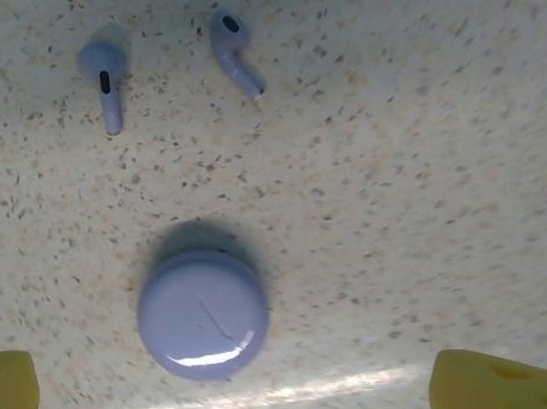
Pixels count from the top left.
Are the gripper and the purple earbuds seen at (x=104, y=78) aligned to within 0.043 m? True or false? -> False
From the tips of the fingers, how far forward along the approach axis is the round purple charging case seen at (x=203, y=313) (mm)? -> About 63 mm
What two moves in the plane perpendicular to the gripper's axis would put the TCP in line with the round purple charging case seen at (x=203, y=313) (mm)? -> Left: 10 mm, down: 37 mm
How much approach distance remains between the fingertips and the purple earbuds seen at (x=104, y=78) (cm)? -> About 9.6 cm
